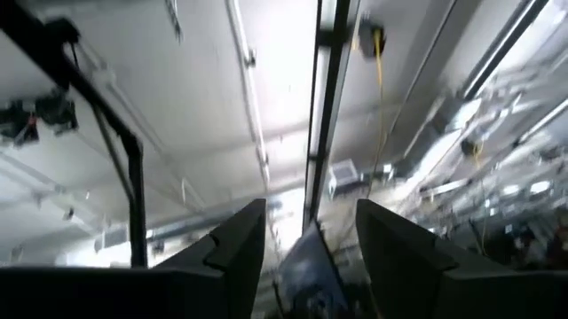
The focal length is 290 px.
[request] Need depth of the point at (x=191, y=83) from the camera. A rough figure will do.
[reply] around 2.3 meters
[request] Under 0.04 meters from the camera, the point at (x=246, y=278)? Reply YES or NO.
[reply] NO
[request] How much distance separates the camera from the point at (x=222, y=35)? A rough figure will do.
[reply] around 2.0 meters
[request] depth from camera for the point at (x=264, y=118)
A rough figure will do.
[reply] around 2.8 meters
